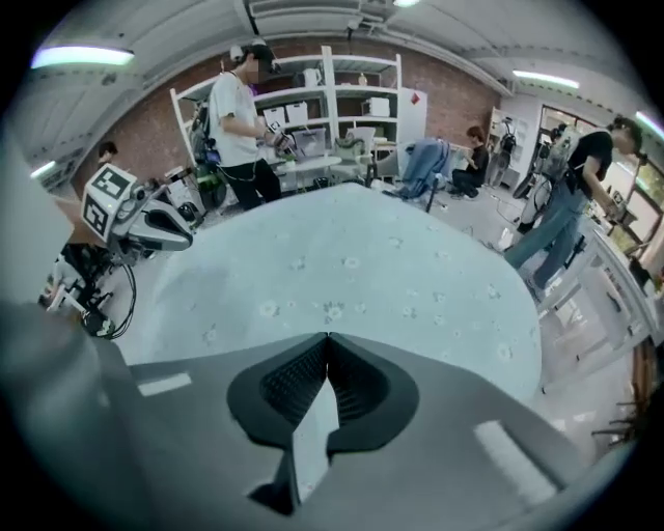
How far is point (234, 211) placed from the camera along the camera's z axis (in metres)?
2.166

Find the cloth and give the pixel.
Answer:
[354,270]

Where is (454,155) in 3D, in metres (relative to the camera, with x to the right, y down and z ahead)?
(2.485, -2.137, 2.318)

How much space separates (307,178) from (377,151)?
1208 millimetres

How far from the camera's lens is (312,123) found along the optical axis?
5.645 ft

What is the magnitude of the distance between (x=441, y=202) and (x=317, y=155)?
188.5cm

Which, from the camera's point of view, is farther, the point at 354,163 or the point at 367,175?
the point at 354,163

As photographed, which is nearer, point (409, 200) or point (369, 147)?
point (409, 200)

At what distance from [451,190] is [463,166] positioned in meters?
1.117

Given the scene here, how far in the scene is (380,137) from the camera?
2.015m

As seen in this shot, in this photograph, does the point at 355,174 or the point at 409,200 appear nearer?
the point at 409,200

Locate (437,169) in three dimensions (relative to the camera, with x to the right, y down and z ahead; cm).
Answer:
(67.5, -58.5, 80.9)

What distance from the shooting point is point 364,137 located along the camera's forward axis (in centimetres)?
166.7

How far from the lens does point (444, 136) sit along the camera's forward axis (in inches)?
99.64

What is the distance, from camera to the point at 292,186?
2.272 m

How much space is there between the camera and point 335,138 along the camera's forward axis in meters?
1.864

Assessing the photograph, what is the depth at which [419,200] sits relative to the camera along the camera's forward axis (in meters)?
0.964

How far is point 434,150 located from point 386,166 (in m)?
0.404
